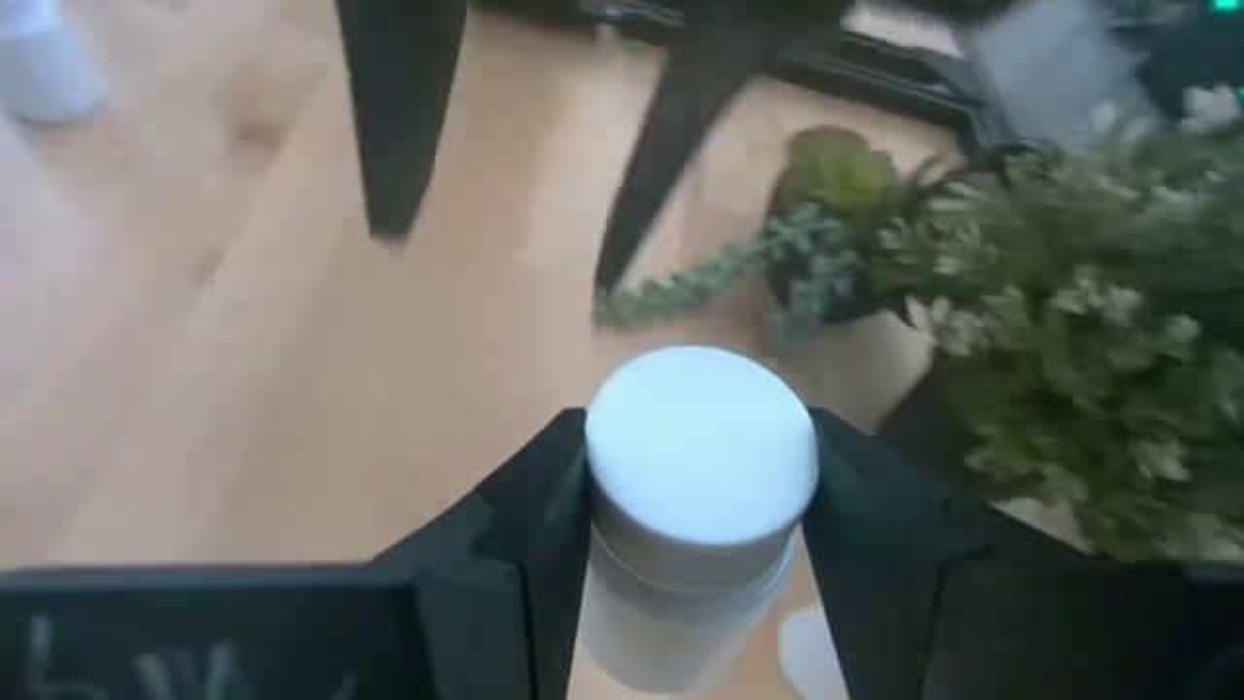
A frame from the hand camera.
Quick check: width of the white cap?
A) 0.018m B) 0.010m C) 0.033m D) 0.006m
C
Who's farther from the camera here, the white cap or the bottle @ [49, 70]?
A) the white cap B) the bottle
B
